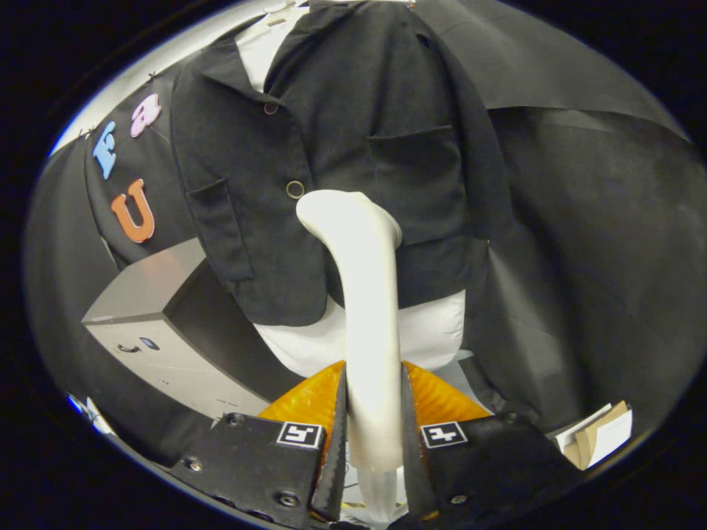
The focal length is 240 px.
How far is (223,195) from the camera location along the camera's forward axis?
0.836ft

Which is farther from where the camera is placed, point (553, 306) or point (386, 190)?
point (553, 306)

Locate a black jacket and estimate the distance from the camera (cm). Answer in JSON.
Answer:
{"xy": [342, 132], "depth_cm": 21.8}

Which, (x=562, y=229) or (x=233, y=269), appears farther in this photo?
(x=562, y=229)

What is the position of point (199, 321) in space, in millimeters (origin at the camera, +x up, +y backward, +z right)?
(-96, -298, -241)

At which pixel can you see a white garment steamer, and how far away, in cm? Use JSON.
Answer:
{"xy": [364, 295], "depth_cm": 13.9}

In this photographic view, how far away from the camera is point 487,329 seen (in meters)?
0.900

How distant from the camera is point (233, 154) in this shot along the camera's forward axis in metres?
0.230

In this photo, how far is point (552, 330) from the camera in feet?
1.662

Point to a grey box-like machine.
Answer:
[150,324]

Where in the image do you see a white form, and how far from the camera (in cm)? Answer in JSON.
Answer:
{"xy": [431, 335], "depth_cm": 32.9}

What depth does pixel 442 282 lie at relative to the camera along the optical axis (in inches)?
11.47

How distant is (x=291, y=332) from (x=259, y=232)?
0.567 feet

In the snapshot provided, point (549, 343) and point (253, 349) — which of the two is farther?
point (549, 343)

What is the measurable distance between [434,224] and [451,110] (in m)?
0.171

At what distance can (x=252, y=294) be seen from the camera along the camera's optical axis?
31.5 centimetres

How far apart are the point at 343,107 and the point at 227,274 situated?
287 millimetres

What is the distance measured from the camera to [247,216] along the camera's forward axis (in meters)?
0.267

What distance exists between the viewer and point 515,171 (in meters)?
0.430

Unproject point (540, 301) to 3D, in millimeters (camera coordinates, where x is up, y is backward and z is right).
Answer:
(-124, -538, 551)
